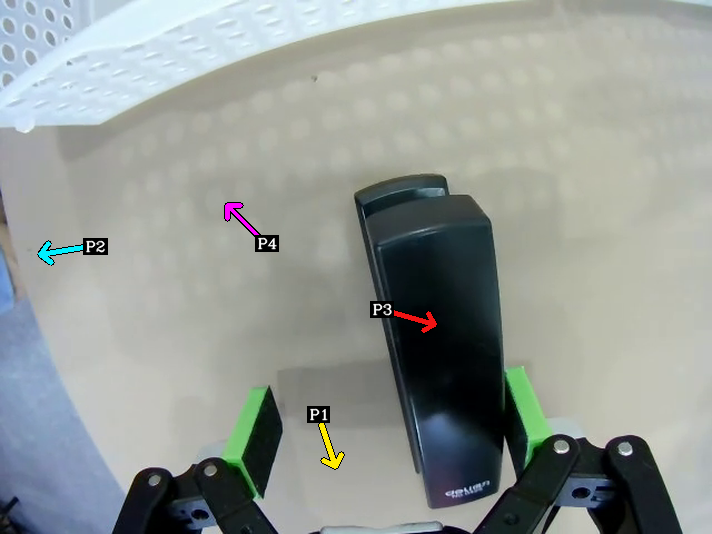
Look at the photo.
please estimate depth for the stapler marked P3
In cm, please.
9.3
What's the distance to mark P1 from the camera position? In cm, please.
16.3
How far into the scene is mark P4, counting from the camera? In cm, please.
14.0
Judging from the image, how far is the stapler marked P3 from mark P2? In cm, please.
16.9
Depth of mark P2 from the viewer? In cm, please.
14.1
